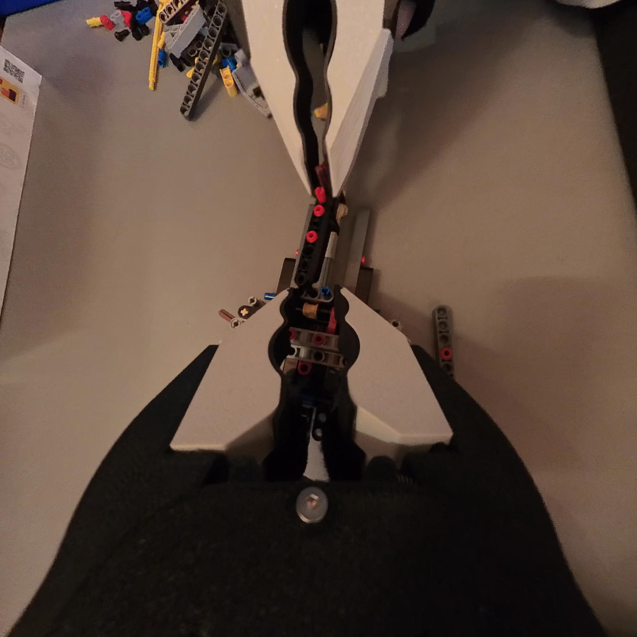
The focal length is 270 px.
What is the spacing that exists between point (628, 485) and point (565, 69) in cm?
25.1

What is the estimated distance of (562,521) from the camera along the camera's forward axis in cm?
13.5

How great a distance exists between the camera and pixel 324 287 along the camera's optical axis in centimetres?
14.1

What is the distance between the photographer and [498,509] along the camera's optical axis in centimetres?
5.3

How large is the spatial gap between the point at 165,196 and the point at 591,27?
0.317 m

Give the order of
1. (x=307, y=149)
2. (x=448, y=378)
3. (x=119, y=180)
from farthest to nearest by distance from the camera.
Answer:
(x=119, y=180) > (x=307, y=149) > (x=448, y=378)

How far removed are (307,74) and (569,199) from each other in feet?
0.548

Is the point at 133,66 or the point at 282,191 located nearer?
the point at 282,191

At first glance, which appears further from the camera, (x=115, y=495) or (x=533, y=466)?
(x=533, y=466)

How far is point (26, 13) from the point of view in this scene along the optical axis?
26.6cm

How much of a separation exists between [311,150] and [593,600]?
0.852 feet

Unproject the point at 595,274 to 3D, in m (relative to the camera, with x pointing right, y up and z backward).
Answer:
(0.158, 0.025, -0.153)

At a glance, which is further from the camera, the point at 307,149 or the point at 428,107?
the point at 428,107

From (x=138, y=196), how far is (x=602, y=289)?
316mm

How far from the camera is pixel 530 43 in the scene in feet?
0.599

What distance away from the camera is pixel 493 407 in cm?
14.9

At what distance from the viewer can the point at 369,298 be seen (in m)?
0.169

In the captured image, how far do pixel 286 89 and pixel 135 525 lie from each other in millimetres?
163

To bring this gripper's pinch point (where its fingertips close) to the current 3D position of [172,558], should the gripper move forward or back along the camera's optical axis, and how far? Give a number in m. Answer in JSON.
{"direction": "back", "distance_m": 0.110}

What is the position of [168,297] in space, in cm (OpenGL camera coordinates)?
(-10.6, 1.5, -19.0)

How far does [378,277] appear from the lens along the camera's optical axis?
0.171 m

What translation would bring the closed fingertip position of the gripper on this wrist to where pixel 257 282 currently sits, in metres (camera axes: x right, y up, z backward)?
(-0.042, 0.010, -0.030)

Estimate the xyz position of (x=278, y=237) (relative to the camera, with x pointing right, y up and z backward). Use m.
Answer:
(-0.028, 0.056, -0.186)

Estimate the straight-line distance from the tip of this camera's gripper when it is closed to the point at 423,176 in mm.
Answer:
109

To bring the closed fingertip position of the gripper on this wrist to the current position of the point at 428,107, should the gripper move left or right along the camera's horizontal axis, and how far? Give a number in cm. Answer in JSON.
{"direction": "right", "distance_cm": 7.6}

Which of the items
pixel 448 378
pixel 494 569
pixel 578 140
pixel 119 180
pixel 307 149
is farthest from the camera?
pixel 119 180

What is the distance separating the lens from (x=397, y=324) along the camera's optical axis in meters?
0.157
